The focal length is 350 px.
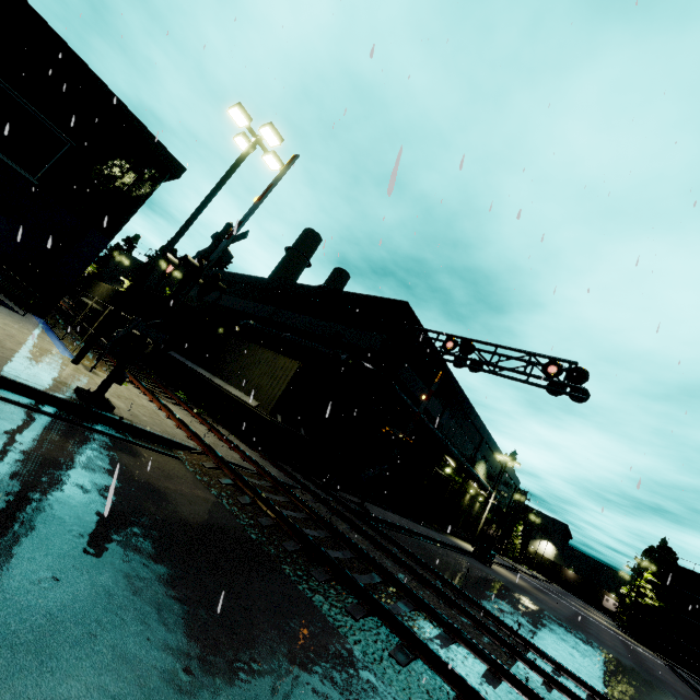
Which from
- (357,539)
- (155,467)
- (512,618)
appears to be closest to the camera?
(155,467)

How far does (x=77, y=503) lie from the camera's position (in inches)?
164

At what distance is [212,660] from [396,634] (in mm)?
3097

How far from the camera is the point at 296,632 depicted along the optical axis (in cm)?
419

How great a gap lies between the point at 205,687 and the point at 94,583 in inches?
52.5

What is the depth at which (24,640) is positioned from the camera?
2322 millimetres

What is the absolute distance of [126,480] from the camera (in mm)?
5527

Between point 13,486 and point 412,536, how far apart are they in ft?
61.2

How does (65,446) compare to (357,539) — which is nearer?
(65,446)

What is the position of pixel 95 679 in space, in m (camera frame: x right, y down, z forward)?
(-1.70, 2.20, 2.34)

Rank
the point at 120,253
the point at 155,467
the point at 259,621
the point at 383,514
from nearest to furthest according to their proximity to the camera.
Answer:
the point at 259,621 < the point at 155,467 < the point at 383,514 < the point at 120,253

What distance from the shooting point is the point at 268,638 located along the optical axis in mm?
3789

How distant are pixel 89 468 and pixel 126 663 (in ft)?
11.4

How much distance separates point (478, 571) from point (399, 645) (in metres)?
20.2

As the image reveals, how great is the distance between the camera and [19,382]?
615 centimetres

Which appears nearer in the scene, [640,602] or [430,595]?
[430,595]

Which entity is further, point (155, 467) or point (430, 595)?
point (430, 595)

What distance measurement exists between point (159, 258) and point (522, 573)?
199 feet

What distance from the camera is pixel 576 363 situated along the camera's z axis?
12.8 m

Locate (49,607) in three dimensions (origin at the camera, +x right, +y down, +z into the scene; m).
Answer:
(-2.28, 1.95, 2.66)

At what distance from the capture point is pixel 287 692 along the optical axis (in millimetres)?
3189

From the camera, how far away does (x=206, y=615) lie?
3.57 m

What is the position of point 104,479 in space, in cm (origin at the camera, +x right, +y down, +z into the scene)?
(-361, 191, 514)
